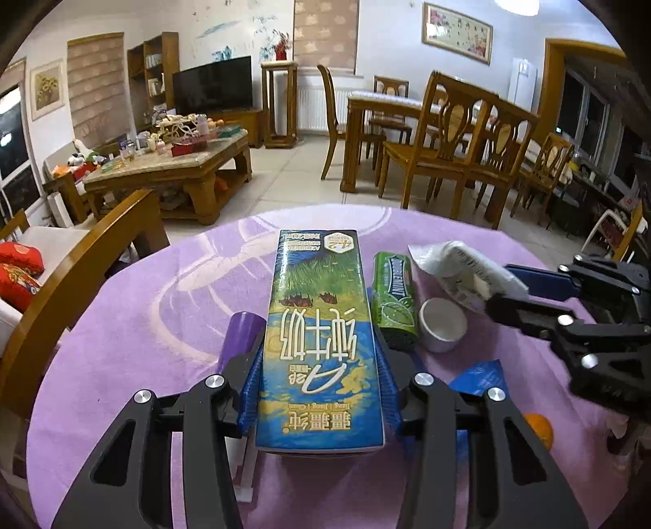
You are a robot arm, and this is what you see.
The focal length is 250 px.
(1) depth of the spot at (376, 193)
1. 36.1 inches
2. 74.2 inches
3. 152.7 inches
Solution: 2.
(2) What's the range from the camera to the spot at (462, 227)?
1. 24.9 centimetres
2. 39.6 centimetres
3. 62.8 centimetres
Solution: 1.
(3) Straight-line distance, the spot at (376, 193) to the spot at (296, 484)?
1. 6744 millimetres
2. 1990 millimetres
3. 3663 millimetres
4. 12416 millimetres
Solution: 2.
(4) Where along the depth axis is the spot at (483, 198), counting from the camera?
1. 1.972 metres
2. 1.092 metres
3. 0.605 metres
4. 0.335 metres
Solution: 1.
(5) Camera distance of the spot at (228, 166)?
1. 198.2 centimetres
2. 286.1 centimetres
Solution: 1.
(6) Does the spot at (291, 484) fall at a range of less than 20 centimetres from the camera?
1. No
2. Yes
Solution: 2.
